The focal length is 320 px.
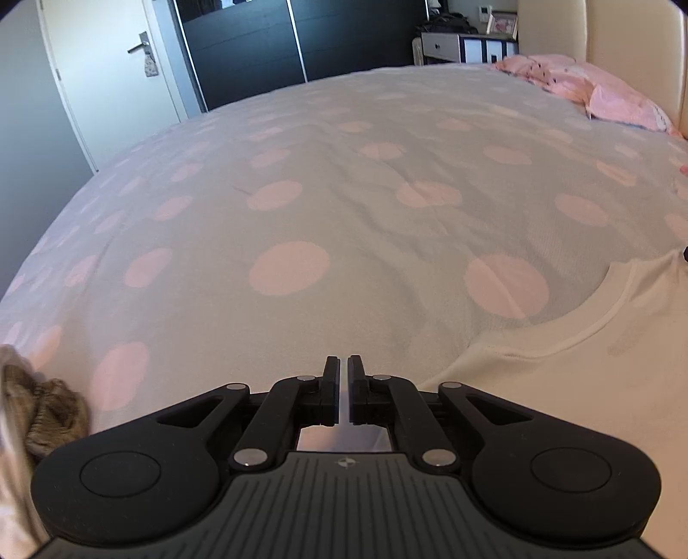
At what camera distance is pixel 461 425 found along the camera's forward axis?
0.074 m

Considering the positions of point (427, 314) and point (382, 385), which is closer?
point (382, 385)

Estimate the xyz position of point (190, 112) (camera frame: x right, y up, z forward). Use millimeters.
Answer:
(-1026, 1148, 1690)

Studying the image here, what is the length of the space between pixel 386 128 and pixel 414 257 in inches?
13.98

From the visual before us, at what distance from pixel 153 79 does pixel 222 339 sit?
7.088 ft

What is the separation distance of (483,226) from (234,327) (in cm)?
24.2

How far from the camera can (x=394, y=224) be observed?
0.302 metres

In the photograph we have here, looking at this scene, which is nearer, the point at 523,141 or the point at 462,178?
the point at 462,178

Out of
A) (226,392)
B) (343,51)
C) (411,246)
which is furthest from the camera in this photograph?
(343,51)

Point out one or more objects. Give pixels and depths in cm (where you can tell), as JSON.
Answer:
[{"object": "small white bedside shelf", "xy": [465, 47], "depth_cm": 112.8}, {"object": "white door", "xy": [107, 72]}, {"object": "wide bed", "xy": [344, 181], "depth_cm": 38.1}, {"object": "big black wardrobe", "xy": [275, 43], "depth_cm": 155.0}, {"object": "metal handle", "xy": [142, 45]}, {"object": "cream headboard", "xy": [602, 38]}]

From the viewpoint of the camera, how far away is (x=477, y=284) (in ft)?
0.772

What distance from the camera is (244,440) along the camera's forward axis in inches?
2.53

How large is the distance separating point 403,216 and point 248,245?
0.159 metres

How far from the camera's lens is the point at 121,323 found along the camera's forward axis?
26.2cm

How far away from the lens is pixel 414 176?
36.8cm

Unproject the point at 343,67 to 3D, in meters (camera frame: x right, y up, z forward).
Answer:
(-0.023, 1.440, 1.738)

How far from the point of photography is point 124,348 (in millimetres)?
238

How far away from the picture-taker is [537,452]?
5.4cm
